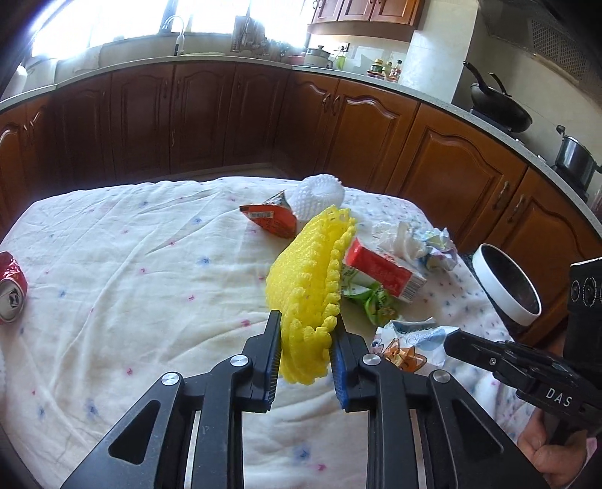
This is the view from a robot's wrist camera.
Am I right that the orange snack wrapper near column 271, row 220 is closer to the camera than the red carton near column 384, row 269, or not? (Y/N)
N
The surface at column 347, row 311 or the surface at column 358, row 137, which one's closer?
surface at column 347, row 311
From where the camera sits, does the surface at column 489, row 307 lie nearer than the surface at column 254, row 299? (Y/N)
N
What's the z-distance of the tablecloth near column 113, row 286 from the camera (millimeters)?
173
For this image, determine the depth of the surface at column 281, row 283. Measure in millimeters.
119
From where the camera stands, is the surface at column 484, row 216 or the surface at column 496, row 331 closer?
surface at column 496, row 331
